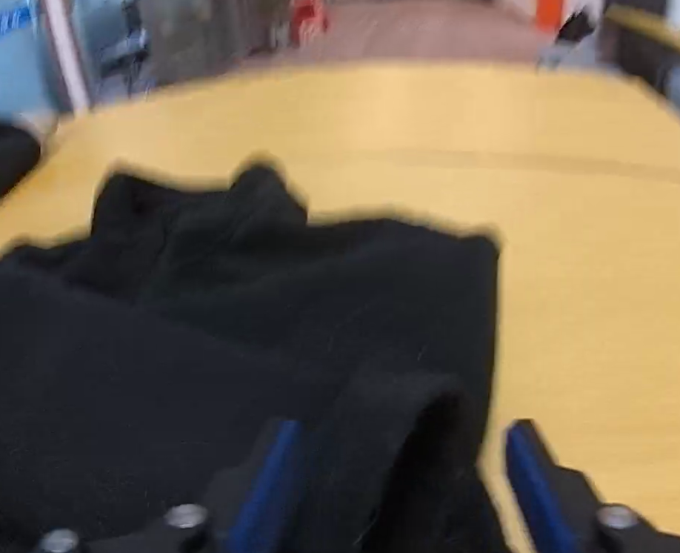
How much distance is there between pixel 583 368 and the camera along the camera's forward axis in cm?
23.0

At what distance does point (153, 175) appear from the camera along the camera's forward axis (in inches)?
19.83

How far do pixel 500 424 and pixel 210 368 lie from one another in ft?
0.49

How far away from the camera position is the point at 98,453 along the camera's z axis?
18.4 cm

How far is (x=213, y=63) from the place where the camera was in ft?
11.87

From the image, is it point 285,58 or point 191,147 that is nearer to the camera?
point 191,147

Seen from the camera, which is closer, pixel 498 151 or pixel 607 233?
pixel 607 233

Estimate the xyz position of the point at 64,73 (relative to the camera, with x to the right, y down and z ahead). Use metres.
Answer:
(-1.472, -1.070, 1.902)

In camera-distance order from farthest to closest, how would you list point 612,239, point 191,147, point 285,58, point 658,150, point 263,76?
point 285,58 > point 263,76 > point 191,147 > point 658,150 > point 612,239

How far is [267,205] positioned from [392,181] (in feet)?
0.46

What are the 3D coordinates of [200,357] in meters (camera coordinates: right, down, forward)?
(-0.070, 0.039, 0.218)

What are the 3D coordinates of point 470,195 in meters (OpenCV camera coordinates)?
(0.111, -0.071, 0.379)

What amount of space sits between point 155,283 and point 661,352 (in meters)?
0.33

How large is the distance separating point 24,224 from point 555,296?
59.3 cm

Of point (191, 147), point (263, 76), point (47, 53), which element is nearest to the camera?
point (191, 147)

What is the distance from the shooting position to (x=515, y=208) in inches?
14.12

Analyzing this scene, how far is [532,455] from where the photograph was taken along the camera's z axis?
0.286 ft

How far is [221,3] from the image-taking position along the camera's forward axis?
3525 millimetres

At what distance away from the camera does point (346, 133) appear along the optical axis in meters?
0.51

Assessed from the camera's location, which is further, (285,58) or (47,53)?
(285,58)

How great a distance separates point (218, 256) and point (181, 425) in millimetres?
132

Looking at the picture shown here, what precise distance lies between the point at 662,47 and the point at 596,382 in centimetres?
235.7

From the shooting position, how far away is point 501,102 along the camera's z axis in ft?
1.82
